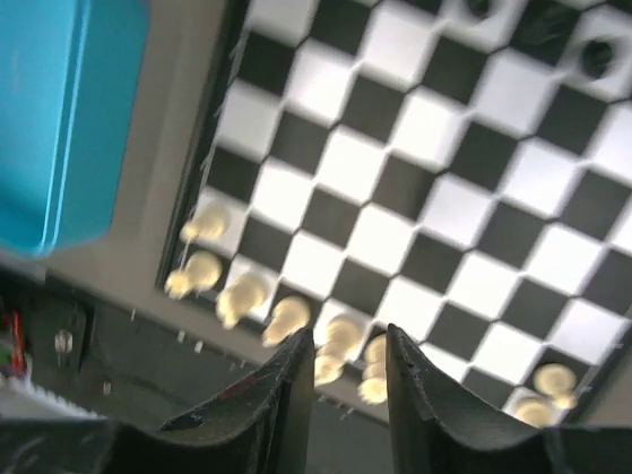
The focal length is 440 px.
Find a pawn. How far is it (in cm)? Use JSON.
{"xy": [247, 293], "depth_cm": 29.3}
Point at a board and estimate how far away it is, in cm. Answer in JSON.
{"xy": [486, 178], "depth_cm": 26.2}
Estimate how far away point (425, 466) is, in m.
0.067
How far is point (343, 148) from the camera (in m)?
0.272
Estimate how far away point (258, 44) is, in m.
0.264
